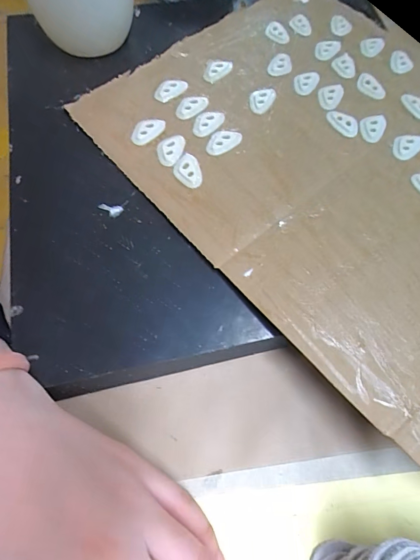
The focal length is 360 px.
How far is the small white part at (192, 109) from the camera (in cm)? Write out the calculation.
Edges: (176, 115), (207, 98)
True size ≈ 2.5 cm
Size in the image = √((207 - 176)² + (115 - 98)²) = 35 px
Depth = focal length × true size / size in the image = 360 × 2.5 / 35 = 25.7 cm
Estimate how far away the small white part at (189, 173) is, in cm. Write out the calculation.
Edges: (177, 160), (202, 182)
True size ≈ 2.1 cm
Size in the image = √((202 - 177)² + (182 - 160)²) = 33 px
Depth = focal length × true size / size in the image = 360 × 2.1 / 33 = 22.9 cm
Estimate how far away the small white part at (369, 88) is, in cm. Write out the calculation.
Edges: (357, 78), (385, 96)
True size ≈ 2.3 cm
Size in the image = √((385 - 357)² + (96 - 78)²) = 33 px
Depth = focal length × true size / size in the image = 360 × 2.3 / 33 = 25.1 cm
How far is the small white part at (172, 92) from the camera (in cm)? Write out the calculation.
Edges: (154, 98), (186, 82)
True size ≈ 2.5 cm
Size in the image = √((186 - 154)² + (98 - 82)²) = 36 px
Depth = focal length × true size / size in the image = 360 × 2.5 / 36 = 25.0 cm
